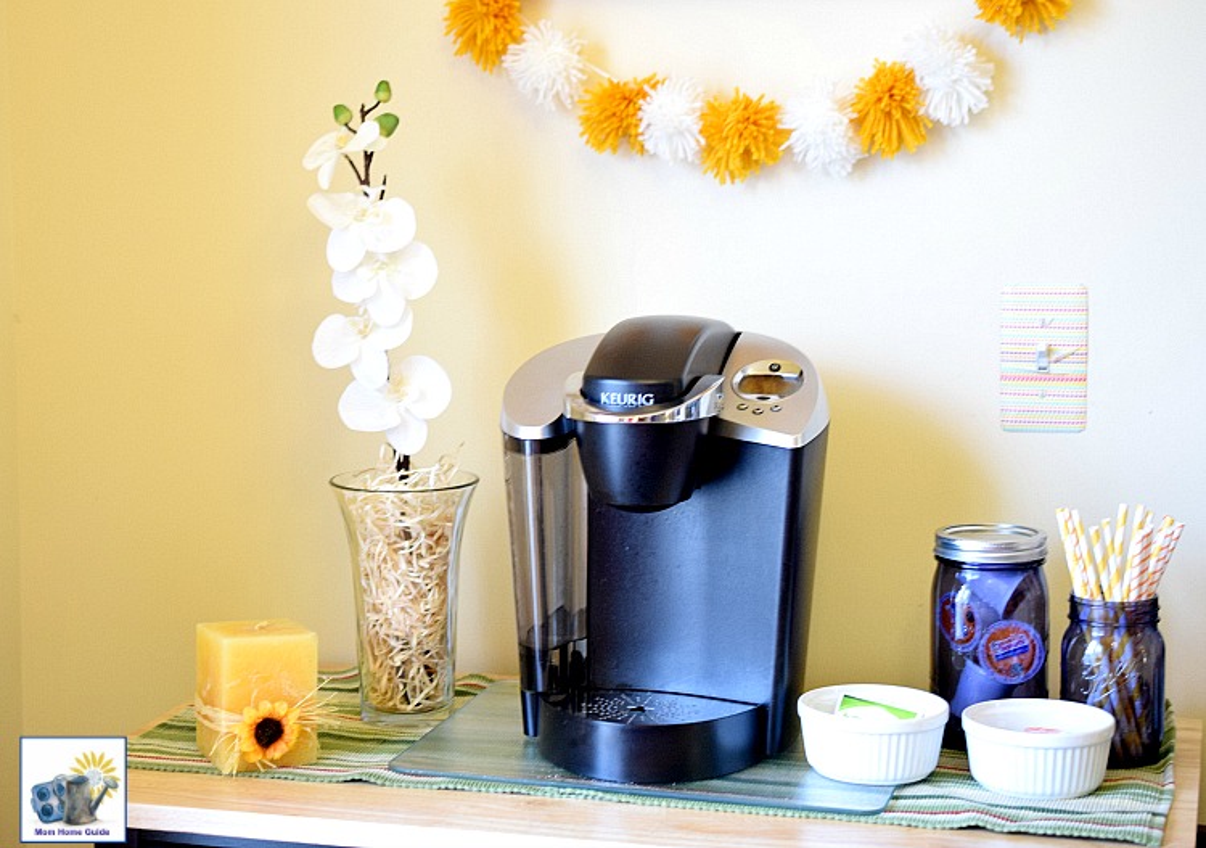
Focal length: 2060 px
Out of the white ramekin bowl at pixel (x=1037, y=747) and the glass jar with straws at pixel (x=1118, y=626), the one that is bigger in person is the glass jar with straws.
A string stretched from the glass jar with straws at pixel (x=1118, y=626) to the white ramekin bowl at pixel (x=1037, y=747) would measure fourteen centimetres.
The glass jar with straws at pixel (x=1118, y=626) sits one hundred fifty centimetres from the camera.
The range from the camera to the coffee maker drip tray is one hundred forty-five centimetres.
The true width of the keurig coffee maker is twenty-two centimetres.
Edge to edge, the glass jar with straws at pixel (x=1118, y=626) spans seven centimetres.
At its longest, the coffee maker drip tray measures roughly sixteen centimetres.
